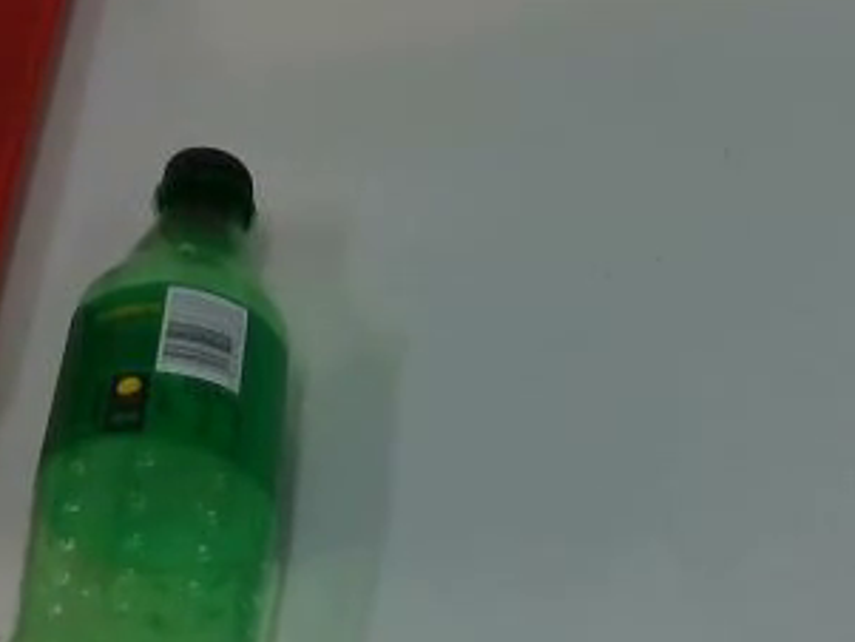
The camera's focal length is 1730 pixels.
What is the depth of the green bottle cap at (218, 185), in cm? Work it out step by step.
Physical size ~ 2.7 cm
Edge pixels: (164, 176), (251, 191)
Size in the image = sqrt((251 - 164)**2 + (191 - 176)**2) = 88 px
Depth = focal length * physical size / size in the image = 1730 * 2.7 / 88 = 53.1 cm
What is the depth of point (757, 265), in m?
0.578
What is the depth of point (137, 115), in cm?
64.4
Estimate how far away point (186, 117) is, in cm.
64.3
